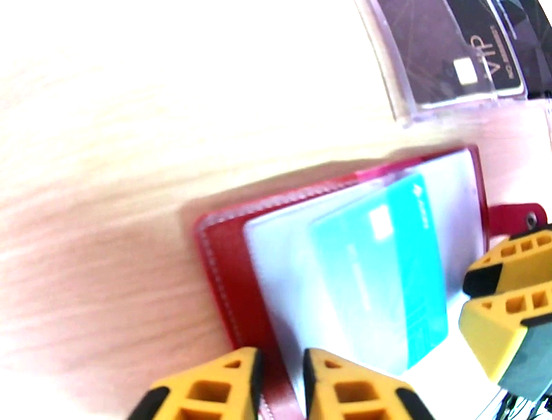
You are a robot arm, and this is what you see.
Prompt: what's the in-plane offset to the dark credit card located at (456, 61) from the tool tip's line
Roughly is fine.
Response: 7 cm to the right, 10 cm up

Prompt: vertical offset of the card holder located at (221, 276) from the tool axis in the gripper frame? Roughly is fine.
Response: 3 cm up

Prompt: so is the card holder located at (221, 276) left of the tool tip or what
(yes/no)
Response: yes

